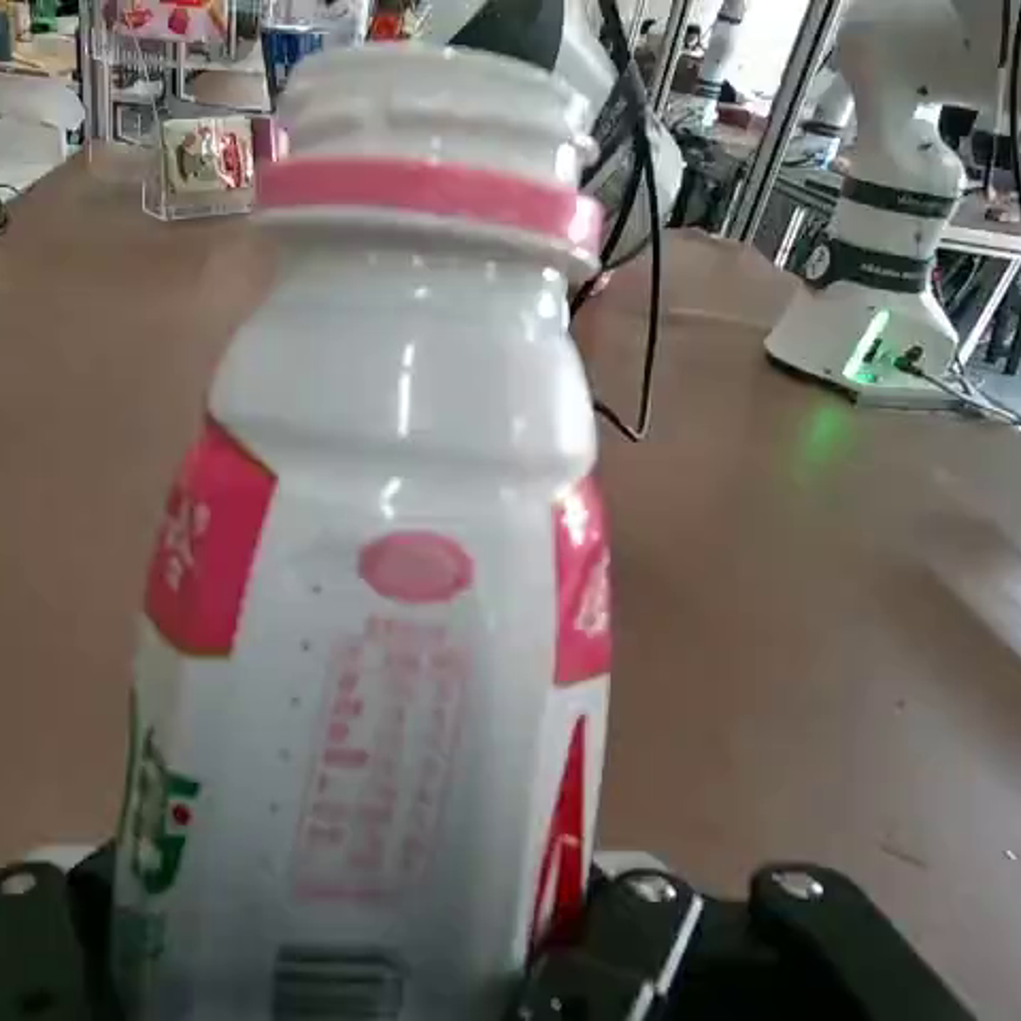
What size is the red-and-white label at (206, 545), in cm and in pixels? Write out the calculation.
Physical size ≈ 2.3 cm
Opposite edges: (179, 650), (235, 440)
Size in pixels = √((235 − 179)² + (650 − 440)²) = 217 px
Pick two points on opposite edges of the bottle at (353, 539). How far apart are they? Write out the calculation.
Physical size ≈ 5.1 cm
Opposite edges: (164, 521), (606, 564)
Size in pixels = √((606 − 164)² + (564 − 521)²) = 444 px
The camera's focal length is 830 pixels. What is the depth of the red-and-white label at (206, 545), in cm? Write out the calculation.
Distance from the camera = focal length × physical size / size in pixels = 830 × 2.3 / 217 = 8.8 cm
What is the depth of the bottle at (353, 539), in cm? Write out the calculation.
Distance from the camera = focal length × physical size / size in pixels = 830 × 5.1 / 444 = 9.5 cm
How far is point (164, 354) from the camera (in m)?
0.721
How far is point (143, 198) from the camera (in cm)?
112.9
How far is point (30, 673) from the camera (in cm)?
39.0
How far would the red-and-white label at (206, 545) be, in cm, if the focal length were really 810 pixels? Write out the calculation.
Distance from the camera = focal length × physical size / size in pixels = 810 × 2.3 / 217 = 8.6 cm
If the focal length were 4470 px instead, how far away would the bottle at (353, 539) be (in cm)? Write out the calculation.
Distance from the camera = focal length × physical size / size in pixels = 4470 × 5.1 / 444 = 51.3 cm
